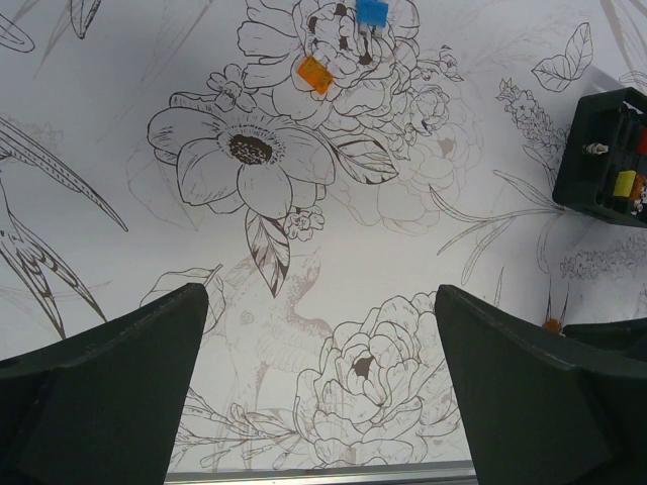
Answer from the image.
What distance along the pointing axis separates the jaws from the small orange fuse at (313, 71)?
13.0cm

Is the small orange fuse at (313, 71) on the gripper's line, within 1cm?
no

